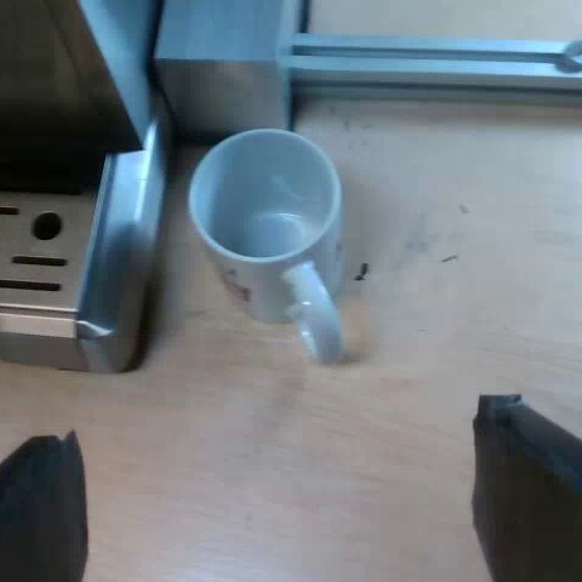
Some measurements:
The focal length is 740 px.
The span of the white mug at pixel (268, 224) along its longest direction is 4.6 inches.
